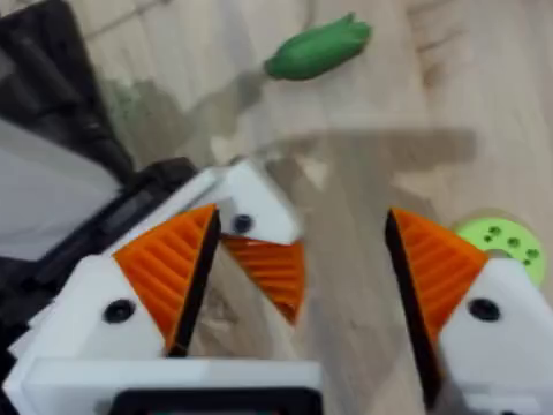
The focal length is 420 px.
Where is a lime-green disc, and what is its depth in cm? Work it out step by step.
Location: (505, 242)
Edges: (474, 219), (545, 266)
Size in pixels = √((545 − 474)² + (266 − 219)²) = 85 px
Real size ≈ 7.2 cm
Depth = focal length × real size ÷ size in pixels = 420 × 7.2 ÷ 85 = 35.6 cm
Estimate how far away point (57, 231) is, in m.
0.20
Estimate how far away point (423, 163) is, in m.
0.38
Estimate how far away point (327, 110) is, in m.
0.38
